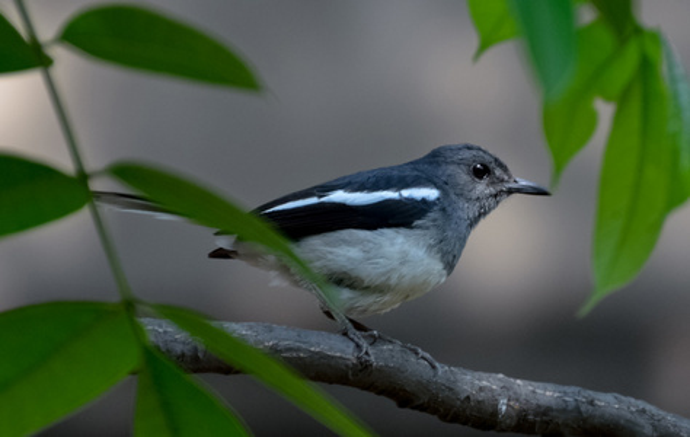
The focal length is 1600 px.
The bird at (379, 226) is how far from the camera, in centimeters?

65.6

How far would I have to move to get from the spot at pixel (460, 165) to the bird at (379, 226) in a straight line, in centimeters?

8.2

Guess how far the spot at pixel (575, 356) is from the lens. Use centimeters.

85.7

